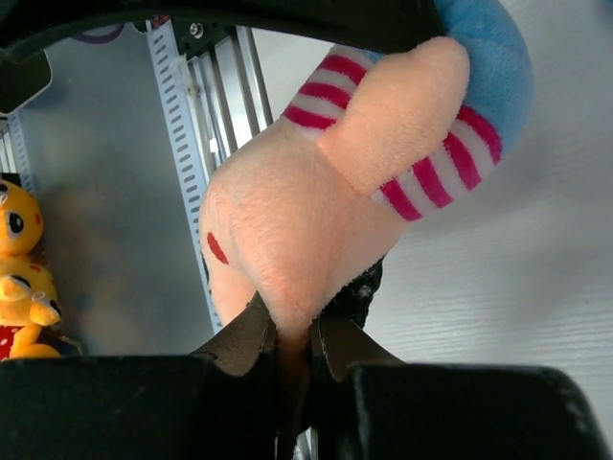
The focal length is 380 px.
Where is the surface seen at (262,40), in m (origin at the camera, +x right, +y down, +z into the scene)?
(-0.038, -0.168, 0.325)

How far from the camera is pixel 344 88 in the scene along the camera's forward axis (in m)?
0.12

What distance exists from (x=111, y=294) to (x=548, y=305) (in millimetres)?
492

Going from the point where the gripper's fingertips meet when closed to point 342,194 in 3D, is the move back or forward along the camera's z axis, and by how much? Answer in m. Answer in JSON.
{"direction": "back", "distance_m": 0.047}

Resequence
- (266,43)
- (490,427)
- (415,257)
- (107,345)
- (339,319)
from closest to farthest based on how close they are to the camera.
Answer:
1. (490,427)
2. (339,319)
3. (415,257)
4. (266,43)
5. (107,345)

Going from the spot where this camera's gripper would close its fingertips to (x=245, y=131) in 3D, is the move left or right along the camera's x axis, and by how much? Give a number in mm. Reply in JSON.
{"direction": "left", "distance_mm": 52}

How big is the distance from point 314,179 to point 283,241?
0.02 metres

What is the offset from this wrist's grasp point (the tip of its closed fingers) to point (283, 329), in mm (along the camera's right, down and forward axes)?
(-2, 4, -56)

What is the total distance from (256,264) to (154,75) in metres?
0.39

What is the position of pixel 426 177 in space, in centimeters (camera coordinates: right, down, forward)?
(3.3, -1.5, 10.4)

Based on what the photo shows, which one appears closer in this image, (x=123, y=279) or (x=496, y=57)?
(x=496, y=57)

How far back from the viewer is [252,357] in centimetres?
7.3

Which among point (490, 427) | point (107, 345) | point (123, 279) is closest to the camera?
point (490, 427)

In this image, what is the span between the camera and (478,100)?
103 millimetres

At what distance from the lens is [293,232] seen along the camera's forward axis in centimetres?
9.6

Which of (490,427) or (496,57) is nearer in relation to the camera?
(490,427)

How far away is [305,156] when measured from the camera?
10.5cm

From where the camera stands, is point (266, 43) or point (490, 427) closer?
point (490, 427)

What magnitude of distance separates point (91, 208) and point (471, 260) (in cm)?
47.7

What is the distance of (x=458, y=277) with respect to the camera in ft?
0.83

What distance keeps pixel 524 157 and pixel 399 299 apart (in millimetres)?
125

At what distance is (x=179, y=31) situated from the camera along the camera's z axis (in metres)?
0.37

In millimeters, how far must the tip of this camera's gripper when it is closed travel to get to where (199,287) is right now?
276

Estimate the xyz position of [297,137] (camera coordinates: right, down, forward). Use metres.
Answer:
(-0.003, -0.028, 0.111)

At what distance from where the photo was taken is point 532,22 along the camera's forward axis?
217 mm

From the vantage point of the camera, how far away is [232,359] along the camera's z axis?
0.07 metres

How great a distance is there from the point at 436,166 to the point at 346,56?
0.05 m
